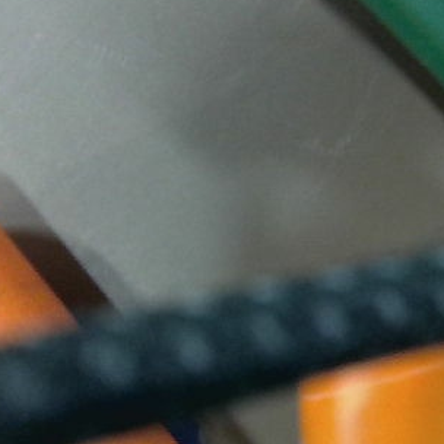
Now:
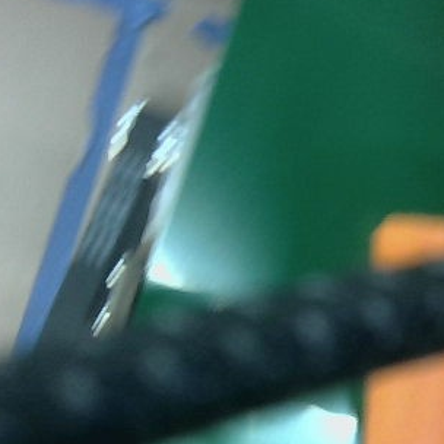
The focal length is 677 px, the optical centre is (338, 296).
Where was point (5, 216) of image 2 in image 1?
out of view
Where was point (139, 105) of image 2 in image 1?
out of view
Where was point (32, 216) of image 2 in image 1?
out of view
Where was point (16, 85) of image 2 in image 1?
out of view
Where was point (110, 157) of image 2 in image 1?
out of view
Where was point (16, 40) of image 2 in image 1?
out of view
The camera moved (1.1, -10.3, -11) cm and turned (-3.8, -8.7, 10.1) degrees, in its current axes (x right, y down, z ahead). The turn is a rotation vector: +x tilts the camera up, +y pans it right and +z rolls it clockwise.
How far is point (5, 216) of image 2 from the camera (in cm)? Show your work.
Same point in image 1: out of view, so can't triangulate
Estimated depth ≈ 26.1 cm
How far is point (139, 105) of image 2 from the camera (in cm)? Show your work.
Same point in image 1: out of view, so can't triangulate
Estimated depth ≈ 25.4 cm
